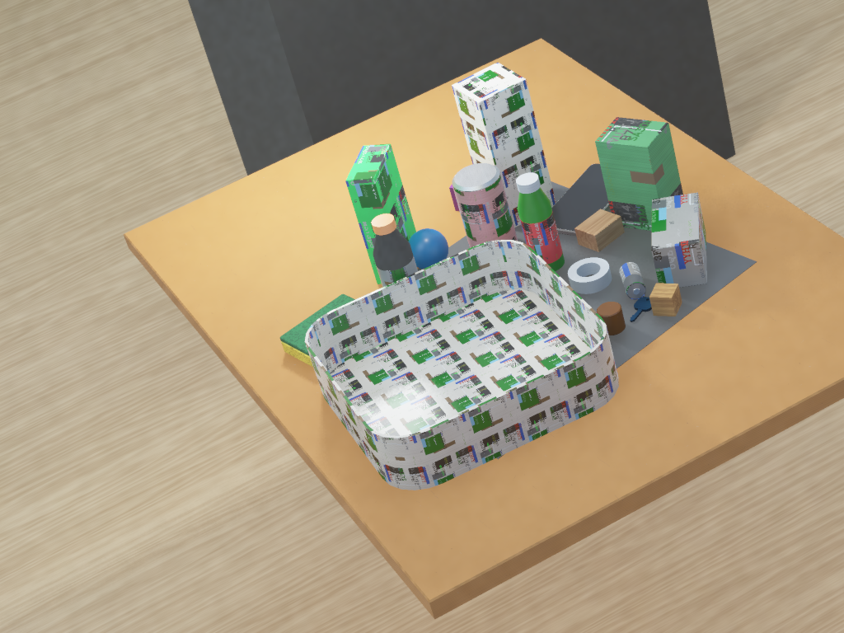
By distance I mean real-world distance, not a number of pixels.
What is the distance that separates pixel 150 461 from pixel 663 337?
1472 millimetres

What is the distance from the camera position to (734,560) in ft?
10.68

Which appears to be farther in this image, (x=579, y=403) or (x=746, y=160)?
(x=746, y=160)

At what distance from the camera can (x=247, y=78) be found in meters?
3.97

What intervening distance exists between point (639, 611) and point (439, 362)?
728mm

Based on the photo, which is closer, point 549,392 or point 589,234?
point 549,392

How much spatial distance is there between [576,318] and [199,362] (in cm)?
155.7

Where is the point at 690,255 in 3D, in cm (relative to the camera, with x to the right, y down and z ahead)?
(34.1, -7.8, 266.5)

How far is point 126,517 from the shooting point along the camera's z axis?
3716mm

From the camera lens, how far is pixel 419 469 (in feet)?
8.12

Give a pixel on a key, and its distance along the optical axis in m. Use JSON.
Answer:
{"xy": [641, 307], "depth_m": 2.675}

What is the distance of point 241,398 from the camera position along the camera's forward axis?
3925 millimetres

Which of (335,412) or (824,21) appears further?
(824,21)

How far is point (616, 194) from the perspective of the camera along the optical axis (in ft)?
9.22

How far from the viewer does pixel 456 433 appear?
246.5 centimetres

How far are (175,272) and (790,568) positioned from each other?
3.408ft

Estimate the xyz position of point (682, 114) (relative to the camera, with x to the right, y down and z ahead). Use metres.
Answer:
(0.508, -0.393, 4.087)

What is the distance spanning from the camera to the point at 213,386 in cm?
398.0
